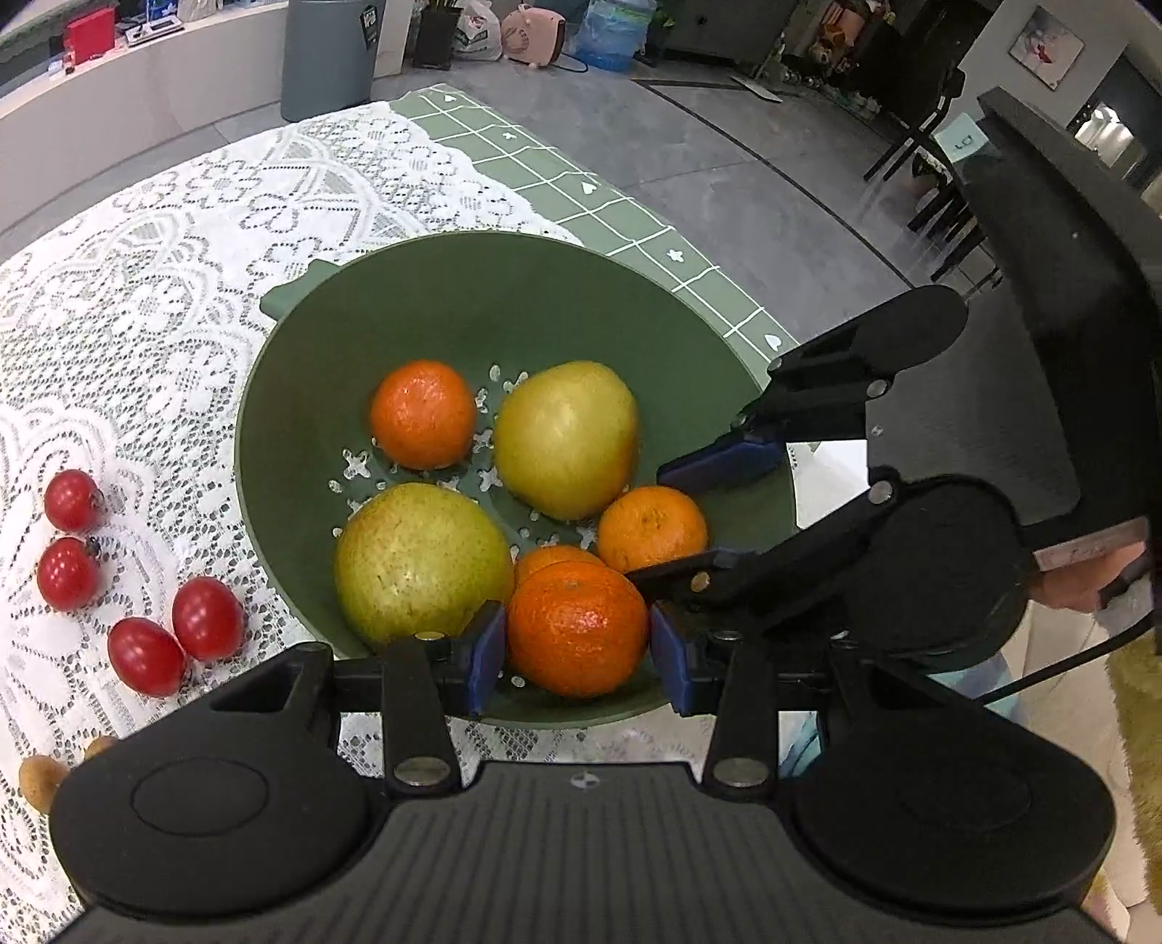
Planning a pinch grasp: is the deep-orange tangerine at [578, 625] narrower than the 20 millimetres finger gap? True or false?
false
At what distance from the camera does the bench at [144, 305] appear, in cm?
The bench at [144, 305] sits about 22.9 centimetres away.
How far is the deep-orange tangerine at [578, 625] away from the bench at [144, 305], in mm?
Roughly 311 millimetres.
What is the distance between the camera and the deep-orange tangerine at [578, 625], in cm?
14.3 centimetres, roughly.
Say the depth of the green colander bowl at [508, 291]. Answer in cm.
Approximately 23.4 centimetres.
